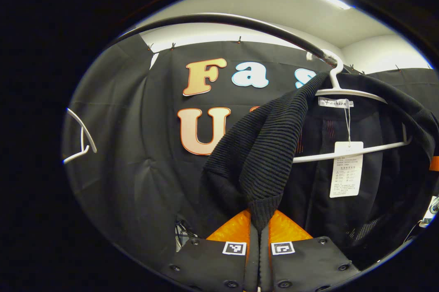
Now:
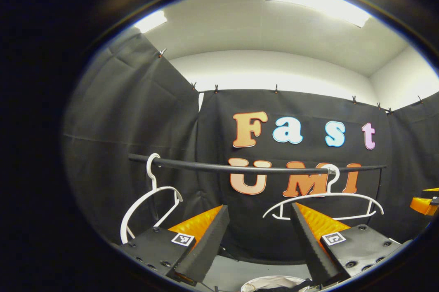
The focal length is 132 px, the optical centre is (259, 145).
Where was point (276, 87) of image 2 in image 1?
[240, 39]
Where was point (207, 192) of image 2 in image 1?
[157, 161]
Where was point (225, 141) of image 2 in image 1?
[175, 93]
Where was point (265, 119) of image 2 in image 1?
[223, 64]
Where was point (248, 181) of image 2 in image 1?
[203, 137]
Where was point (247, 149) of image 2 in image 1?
[200, 97]
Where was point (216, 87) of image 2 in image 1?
[173, 45]
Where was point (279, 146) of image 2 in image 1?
[240, 90]
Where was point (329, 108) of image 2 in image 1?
[298, 58]
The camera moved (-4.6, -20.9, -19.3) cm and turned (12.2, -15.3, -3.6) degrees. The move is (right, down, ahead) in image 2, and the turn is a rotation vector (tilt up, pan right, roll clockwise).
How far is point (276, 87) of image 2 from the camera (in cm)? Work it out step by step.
Match in image 1: (240, 39)
Lens distortion: too large to triangulate
Depth by eye ≈ 113.0 cm
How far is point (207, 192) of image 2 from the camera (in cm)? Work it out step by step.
Match in image 1: (157, 161)
Lens distortion: too large to triangulate
Depth by eye ≈ 92.6 cm
